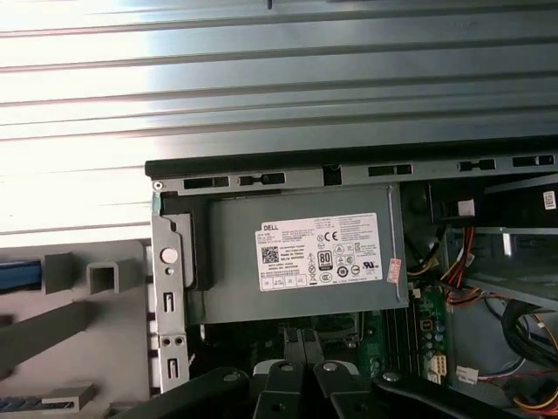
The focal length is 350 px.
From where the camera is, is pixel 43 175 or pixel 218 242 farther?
pixel 43 175

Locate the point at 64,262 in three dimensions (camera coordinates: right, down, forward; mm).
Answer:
(-221, 49, 351)

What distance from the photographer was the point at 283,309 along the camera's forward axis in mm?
214

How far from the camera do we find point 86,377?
357 millimetres

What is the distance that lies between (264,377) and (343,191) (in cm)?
13.4

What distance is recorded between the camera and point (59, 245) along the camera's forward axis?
1.200 ft

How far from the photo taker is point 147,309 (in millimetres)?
367

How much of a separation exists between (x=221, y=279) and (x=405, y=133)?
0.277 m

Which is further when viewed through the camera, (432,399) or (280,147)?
(280,147)

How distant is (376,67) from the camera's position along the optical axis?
38.4 centimetres

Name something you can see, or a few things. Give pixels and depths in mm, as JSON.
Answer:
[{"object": "blue strip", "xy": [16, 276], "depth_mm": 295}]

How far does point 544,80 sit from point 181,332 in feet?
1.520

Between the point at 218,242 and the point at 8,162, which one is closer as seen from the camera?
the point at 218,242

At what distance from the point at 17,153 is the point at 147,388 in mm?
290

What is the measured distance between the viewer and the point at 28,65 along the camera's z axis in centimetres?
37.5

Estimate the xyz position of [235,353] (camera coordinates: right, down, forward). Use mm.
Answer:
(-44, 142, 348)

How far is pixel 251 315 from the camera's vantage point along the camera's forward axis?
0.701 feet

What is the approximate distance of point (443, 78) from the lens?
1.267 feet
